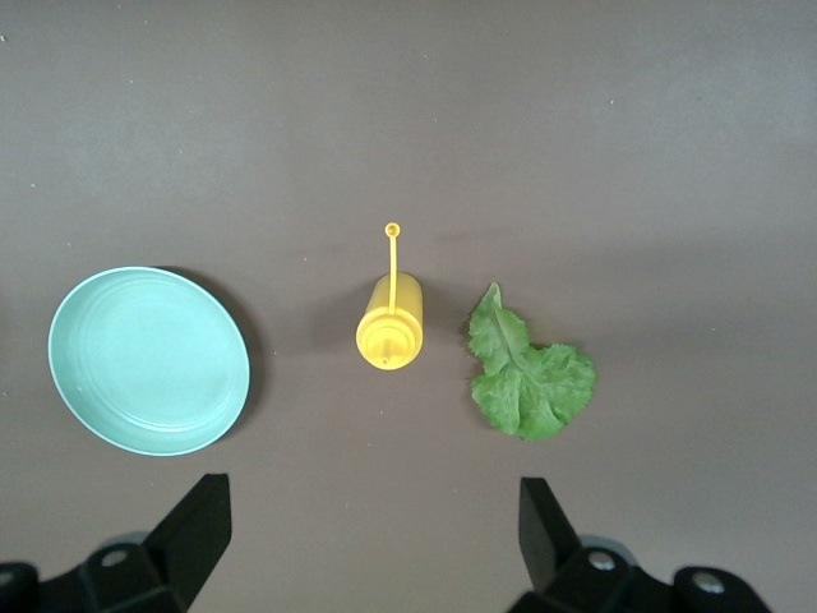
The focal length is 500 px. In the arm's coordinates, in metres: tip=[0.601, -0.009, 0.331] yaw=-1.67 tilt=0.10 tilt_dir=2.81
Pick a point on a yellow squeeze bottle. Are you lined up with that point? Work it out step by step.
Yellow squeeze bottle: at (388, 325)
Spot straight below the gripper: (399, 339)
Gap right in the picture ≈ -0.007 m
Gap up in the picture ≈ 0.010 m
Picture right, in the arm's axes = (cos(yaw), sin(yaw)) = (cos(-1.67), sin(-1.67)) = (-0.099, -0.995)
Picture up, in the arm's axes = (-sin(yaw), cos(yaw)) = (0.995, -0.099)
Move = gap right × picture right + gap up × picture up = -0.007 × (-0.099, -0.995) + 0.010 × (0.995, -0.099) = (0.011, 0.006) m
New position = tip + move = (0.601, -0.009) + (0.011, 0.006) = (0.612, -0.003) m
Distance to move = √(0.011² + 0.006²) = 0.013 m
Lined up (within 0.02 m)? 0.013 < 0.02, so yes
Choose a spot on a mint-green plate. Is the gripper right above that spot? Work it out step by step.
Mint-green plate: at (151, 360)
Spot straight below the gripper: (399, 339)
Gap right in the picture ≈ -0.260 m
Gap up in the picture ≈ -0.063 m
Picture right, in the arm's axes = (cos(yaw), sin(yaw)) = (cos(-1.67), sin(-1.67)) = (-0.099, -0.995)
Picture up, in the arm's axes = (-sin(yaw), cos(yaw)) = (0.995, -0.099)
Move = gap right × picture right + gap up × picture up = -0.260 × (-0.099, -0.995) + (-0.063) × (0.995, -0.099) = (-0.037, 0.265) m
New position = tip + move = (0.601, -0.009) + (-0.037, 0.265) = (0.564, 0.256) m
Distance to move = √((-0.037)² + 0.265²) = 0.268 m
Lined up (within 0.02 m)? 0.268 ≥ 0.02, so no
